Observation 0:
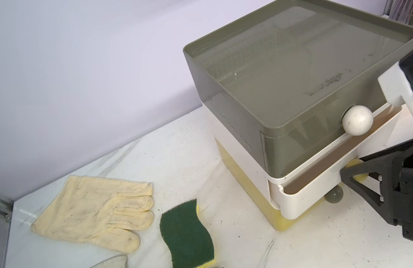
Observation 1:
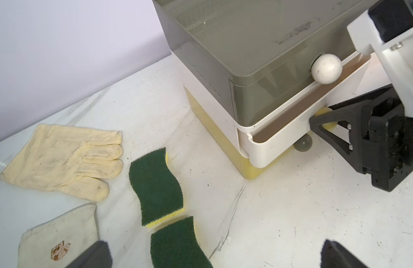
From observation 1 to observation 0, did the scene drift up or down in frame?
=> Down
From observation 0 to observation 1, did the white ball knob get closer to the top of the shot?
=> Yes
